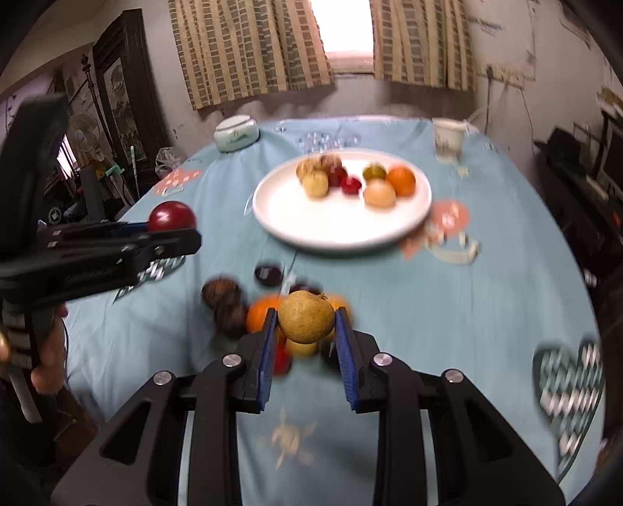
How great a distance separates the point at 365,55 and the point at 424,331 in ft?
3.956

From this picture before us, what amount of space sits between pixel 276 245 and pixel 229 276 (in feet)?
0.236

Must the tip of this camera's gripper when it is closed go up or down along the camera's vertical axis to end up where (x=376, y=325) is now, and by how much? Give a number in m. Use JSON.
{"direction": "down", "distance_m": 0.029}

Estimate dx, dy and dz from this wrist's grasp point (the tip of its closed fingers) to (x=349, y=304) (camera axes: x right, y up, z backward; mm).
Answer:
(39, -12, -98)

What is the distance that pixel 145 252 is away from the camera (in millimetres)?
108

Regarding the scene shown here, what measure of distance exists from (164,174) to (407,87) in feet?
4.640

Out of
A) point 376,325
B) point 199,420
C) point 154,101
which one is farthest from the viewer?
point 154,101

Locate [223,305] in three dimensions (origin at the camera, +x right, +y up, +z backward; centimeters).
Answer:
(-8.2, -4.9, -21.7)

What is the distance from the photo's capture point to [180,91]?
115.3cm

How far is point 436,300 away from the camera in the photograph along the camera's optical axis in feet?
0.688

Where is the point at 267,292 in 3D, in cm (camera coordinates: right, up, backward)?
(-4.4, -4.2, -25.5)

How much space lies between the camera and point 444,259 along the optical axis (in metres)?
0.242

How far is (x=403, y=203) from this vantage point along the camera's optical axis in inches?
12.47

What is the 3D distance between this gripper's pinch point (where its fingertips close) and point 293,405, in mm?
95

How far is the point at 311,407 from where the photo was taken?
6.44 inches

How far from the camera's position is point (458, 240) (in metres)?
0.258

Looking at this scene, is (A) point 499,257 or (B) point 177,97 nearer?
(A) point 499,257

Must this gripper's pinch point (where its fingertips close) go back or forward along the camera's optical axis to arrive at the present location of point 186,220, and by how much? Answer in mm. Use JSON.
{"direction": "forward", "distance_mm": 23}

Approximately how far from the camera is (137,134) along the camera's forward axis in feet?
4.013

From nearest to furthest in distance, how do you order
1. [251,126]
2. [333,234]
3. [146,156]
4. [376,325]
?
[376,325] < [333,234] < [251,126] < [146,156]

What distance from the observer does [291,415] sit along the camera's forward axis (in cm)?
16.0

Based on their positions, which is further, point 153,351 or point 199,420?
point 153,351

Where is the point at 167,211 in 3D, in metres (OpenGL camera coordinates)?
(-0.099, 0.030, -0.146)

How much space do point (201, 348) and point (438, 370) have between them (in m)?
0.224

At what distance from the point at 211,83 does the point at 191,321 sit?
1320 millimetres

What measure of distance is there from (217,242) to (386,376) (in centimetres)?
31.2
